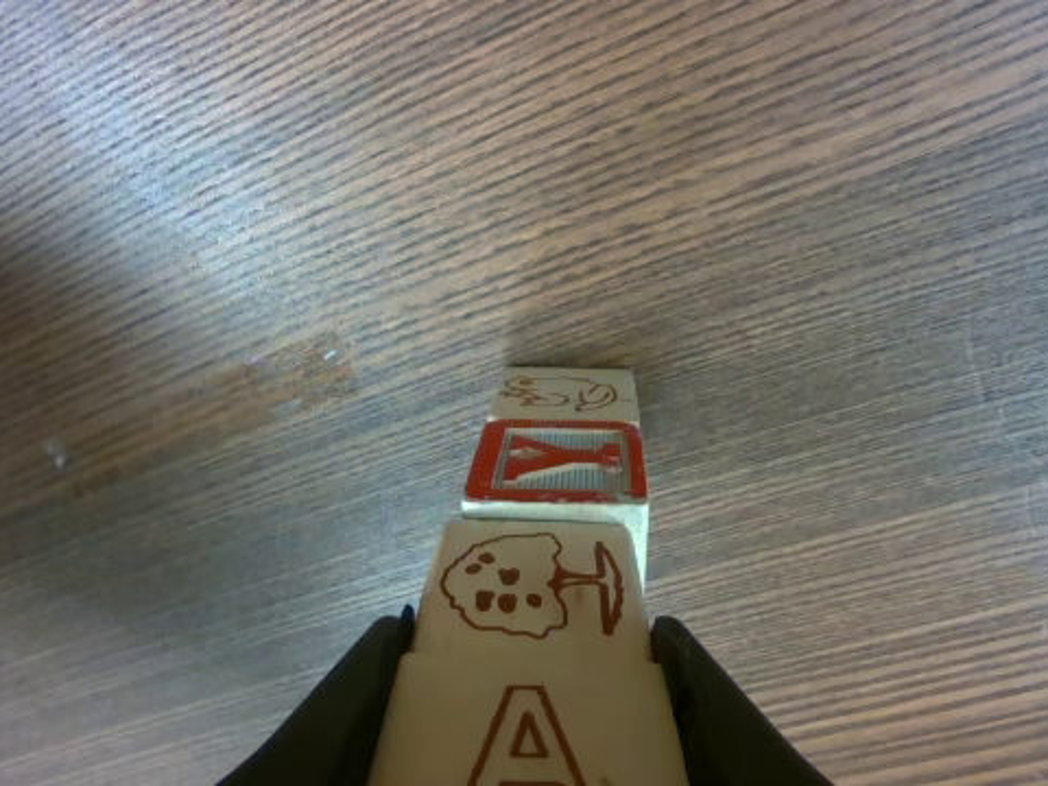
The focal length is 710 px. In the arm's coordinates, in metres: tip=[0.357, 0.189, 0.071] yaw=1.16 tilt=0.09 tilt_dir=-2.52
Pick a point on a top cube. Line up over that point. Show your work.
Top cube: at (544, 394)
Spot straight below the gripper: (557, 410)
Gap right in the picture ≈ -0.003 m
Gap up in the picture ≈ 0.011 m
Picture right, in the arm's axes = (cos(yaw), sin(yaw)) = (cos(1.16), sin(1.16)) = (0.399, 0.917)
Picture up, in the arm's axes = (-sin(yaw), cos(yaw)) = (-0.917, 0.399)
Move = gap right * picture right + gap up * picture up = -0.003 * (0.399, 0.917) + 0.011 * (-0.917, 0.399) = (-0.011, 0.002) m
New position = tip + move = (0.357, 0.189) + (-0.011, 0.002) = (0.346, 0.191) m
Distance to move = sqrt((-0.011)^2 + 0.002^2) = 0.011 m
Lined up to begin with (within 0.02 m)? 0.011 < 0.02, so yes
